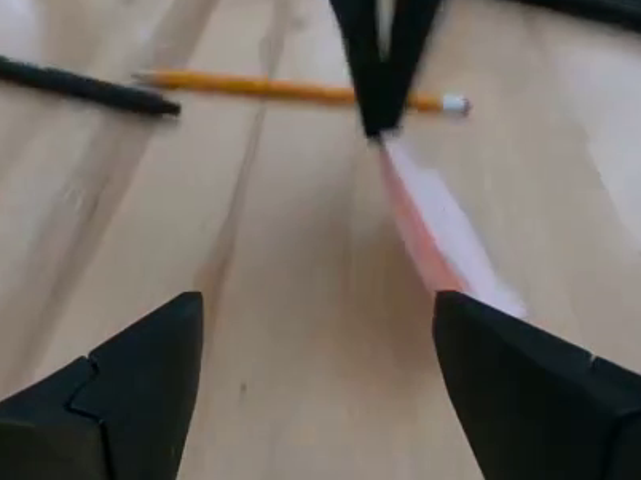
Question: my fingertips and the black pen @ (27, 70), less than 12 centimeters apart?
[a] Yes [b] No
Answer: b

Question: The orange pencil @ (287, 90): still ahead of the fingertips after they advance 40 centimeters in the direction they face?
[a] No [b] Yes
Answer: a

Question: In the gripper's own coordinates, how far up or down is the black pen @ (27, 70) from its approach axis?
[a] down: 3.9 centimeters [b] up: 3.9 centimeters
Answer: b

